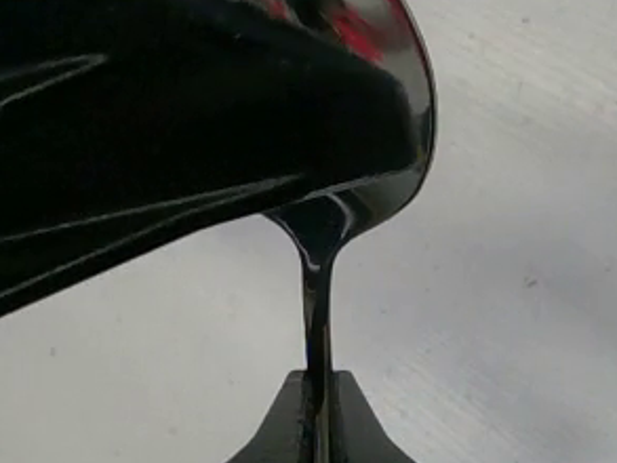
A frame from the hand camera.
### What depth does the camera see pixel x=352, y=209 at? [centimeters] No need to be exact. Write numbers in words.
Twelve centimetres

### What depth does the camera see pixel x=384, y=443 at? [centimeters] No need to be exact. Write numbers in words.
Ten centimetres

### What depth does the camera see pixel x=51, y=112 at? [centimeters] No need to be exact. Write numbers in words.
Nine centimetres

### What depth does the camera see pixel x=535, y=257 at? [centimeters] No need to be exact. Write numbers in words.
Thirty centimetres

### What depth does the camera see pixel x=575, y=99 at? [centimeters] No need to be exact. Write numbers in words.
Twenty-nine centimetres

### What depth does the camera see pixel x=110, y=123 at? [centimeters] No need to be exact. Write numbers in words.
Nine centimetres

